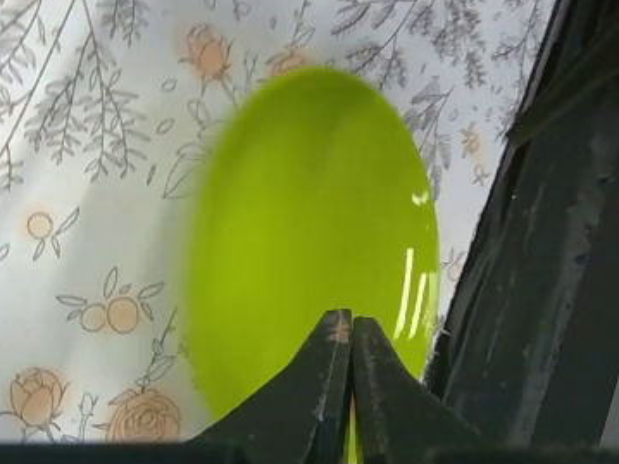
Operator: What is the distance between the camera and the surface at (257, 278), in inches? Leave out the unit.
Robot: 10.5
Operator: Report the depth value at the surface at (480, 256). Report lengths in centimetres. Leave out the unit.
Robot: 33.5
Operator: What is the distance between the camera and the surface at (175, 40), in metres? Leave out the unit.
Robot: 0.260
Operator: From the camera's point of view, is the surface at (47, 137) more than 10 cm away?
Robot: Yes.
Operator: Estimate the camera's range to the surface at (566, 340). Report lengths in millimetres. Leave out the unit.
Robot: 359
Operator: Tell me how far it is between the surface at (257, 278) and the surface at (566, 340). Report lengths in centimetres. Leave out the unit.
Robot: 19.0
